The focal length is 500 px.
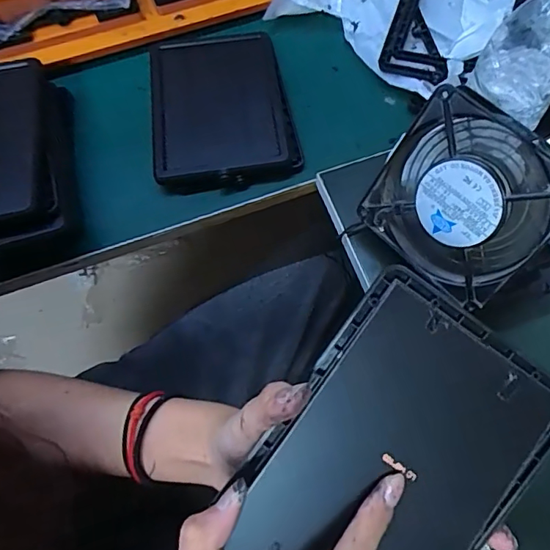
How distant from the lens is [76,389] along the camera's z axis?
35.9 centimetres

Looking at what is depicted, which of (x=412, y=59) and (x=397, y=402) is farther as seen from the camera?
(x=412, y=59)

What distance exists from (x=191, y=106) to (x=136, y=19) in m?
0.11

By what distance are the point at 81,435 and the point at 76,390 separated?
33mm

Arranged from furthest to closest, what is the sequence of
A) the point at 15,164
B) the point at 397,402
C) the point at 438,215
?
the point at 15,164 → the point at 438,215 → the point at 397,402

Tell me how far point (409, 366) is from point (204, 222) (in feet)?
0.72

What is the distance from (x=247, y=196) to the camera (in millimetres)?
436

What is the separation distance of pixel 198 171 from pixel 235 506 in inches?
10.83

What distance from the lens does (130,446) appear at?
33.0 centimetres

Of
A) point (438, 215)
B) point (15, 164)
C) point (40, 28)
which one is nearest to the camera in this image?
point (438, 215)

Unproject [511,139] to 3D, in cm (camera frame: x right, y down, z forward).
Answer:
(16.9, -9.7, 33.2)

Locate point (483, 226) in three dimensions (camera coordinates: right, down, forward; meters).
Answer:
(0.141, -0.034, 0.321)

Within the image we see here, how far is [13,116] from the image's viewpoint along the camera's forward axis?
0.43 m

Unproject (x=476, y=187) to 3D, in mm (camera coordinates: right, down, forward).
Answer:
(135, -59, 316)

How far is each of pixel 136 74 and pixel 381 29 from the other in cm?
25.4

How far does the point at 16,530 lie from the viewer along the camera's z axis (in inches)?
16.21

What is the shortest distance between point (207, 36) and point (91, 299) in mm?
868

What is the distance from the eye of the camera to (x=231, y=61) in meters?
0.48

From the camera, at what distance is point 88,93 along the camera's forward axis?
0.48 meters

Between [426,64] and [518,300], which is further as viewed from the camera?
[426,64]

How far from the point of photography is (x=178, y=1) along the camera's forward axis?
485mm

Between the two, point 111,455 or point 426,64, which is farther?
point 426,64

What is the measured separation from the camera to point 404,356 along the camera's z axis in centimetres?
29.8
